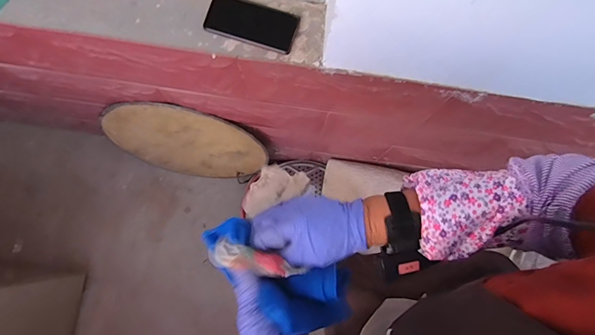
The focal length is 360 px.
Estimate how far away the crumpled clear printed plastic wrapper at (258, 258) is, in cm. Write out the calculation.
Opposite edges: (214, 244), (306, 272)
Real span ≈ 9.8 cm
Span in pixels = √((306 − 214)² + (272 − 244)²) = 96 px
Distance from the camera = focal length × real span ÷ span in pixels = 360 × 9.8 ÷ 96 = 36.8 cm
